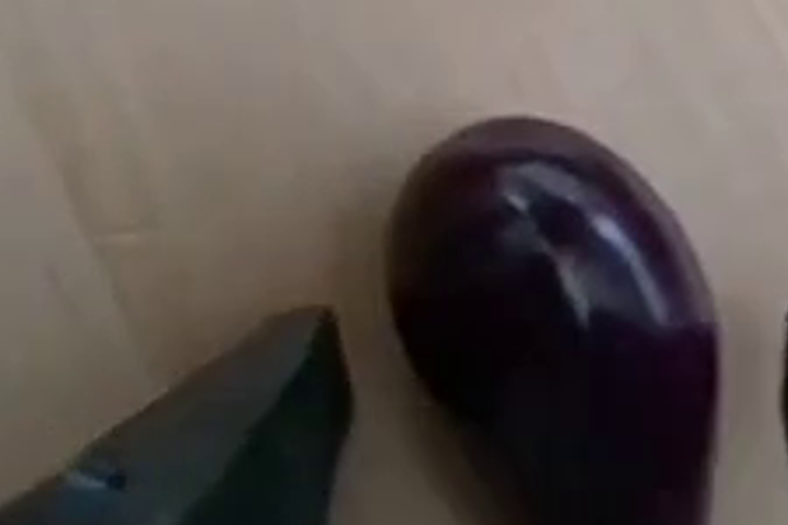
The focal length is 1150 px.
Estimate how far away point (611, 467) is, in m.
0.093
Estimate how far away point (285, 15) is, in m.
0.106
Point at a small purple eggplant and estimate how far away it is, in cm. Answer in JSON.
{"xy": [562, 362], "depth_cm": 9.2}
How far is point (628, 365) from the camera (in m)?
0.092
